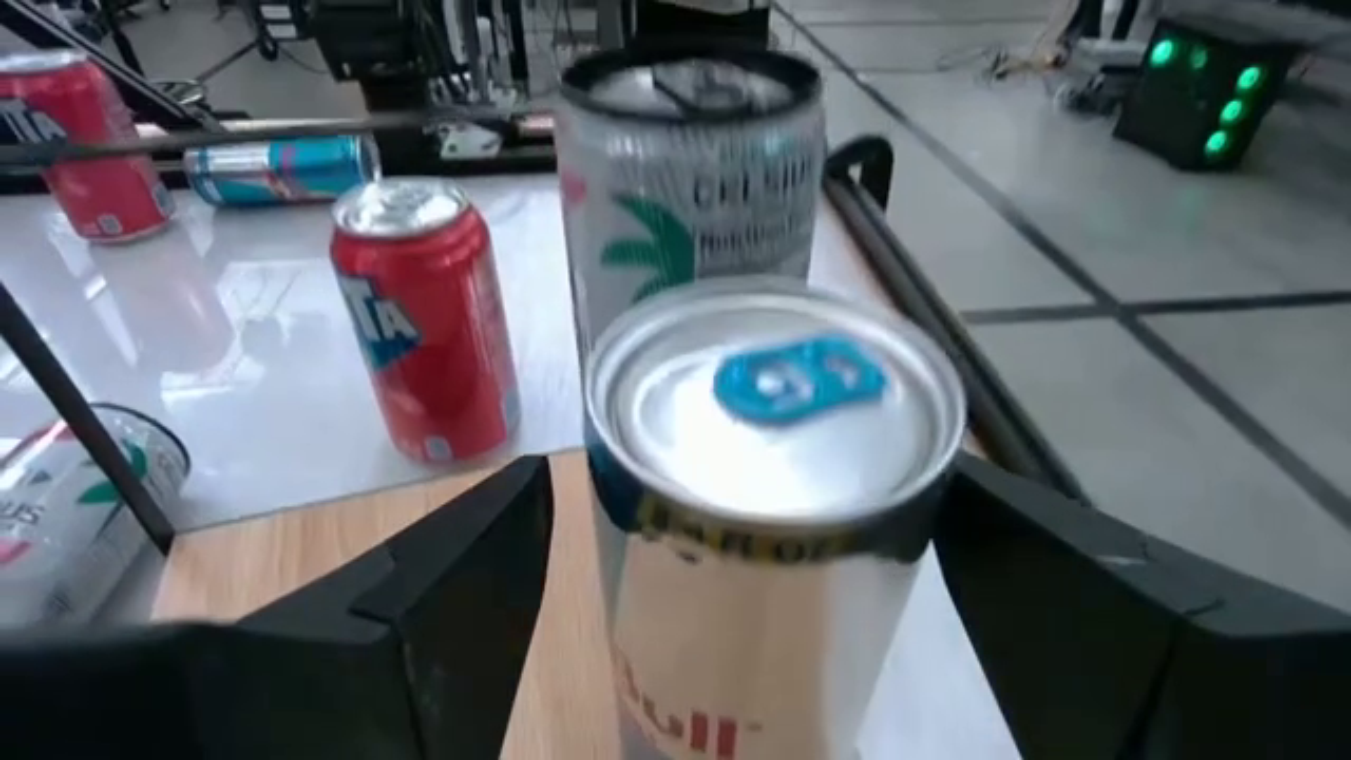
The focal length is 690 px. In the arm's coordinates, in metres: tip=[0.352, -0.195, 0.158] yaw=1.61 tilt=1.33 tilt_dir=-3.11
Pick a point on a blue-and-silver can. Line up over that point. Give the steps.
Blue-and-silver can: pixel (771, 507)
Spot straight below the gripper: (735, 496)
Gap right in the image ≈ 0.001 m
Gap up in the image ≈ -0.023 m
Image right, in the arm's axes = (cos(yaw), sin(yaw)) = (cos(1.61), sin(1.61)) = (-0.039, 0.999)
Image up, in the arm's axes = (-sin(yaw), cos(yaw)) = (-0.999, -0.039)
Move = gap right × image right + gap up × image up = 0.001 × (-0.039, 0.999) + (-0.023) × (-0.999, -0.039) = (0.023, 0.002) m
Target = tip + move = (0.352, -0.195) + (0.023, 0.002) = (0.375, -0.193) m
Length of the move = √(0.023² + 0.002²) = 0.023 m
Lined up before the move (within 0.02 m)? 0.023 ≥ 0.02, so no
